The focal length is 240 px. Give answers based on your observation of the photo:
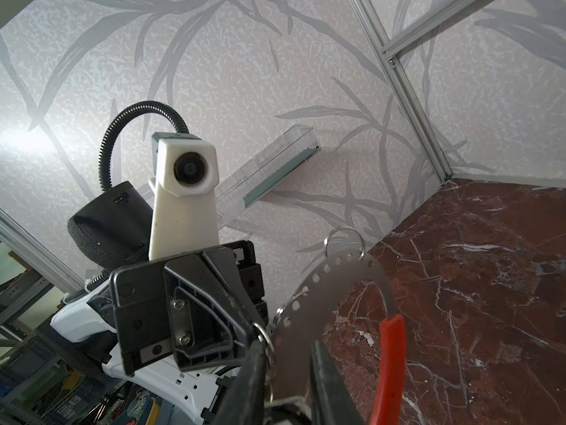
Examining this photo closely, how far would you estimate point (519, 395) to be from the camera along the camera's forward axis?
11.64 inches

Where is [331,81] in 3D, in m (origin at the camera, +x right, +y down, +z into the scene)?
(0.134, -0.339, 0.667)

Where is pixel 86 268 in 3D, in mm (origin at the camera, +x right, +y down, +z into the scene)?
(-534, 143, 652)

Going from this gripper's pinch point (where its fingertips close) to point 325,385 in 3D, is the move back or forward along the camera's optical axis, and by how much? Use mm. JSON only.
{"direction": "back", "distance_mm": 27}

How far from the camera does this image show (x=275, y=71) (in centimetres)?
63.8

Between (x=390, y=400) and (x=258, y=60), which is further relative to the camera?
(x=258, y=60)

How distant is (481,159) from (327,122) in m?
0.420

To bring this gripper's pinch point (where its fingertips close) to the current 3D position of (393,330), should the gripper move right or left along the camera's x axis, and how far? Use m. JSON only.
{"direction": "right", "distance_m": 0.054}

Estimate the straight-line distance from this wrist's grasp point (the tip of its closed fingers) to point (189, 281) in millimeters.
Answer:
69

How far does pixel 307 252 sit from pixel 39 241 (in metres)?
0.719

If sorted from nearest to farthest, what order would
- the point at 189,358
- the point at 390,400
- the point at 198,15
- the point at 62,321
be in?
the point at 390,400
the point at 189,358
the point at 62,321
the point at 198,15

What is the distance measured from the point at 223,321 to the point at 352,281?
0.220ft

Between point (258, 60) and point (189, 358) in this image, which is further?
point (258, 60)

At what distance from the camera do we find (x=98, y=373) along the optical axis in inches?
15.32

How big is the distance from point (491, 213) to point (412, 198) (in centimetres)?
26.5

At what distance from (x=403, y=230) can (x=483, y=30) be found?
1.415ft

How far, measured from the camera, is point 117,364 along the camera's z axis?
1.281 ft

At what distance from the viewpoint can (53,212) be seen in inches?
24.12

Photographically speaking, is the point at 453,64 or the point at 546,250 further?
the point at 453,64

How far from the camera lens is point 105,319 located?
280 millimetres

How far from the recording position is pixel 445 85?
0.585 meters

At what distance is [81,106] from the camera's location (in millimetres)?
579

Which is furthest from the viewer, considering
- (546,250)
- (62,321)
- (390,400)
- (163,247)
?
(546,250)

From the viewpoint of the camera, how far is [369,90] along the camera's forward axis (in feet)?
2.260

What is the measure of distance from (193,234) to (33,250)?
0.708 metres

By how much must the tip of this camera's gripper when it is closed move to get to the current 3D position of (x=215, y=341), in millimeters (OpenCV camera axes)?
(-42, 26, 58)

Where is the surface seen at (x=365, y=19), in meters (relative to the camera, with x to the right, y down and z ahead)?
(0.216, -0.473, 0.629)
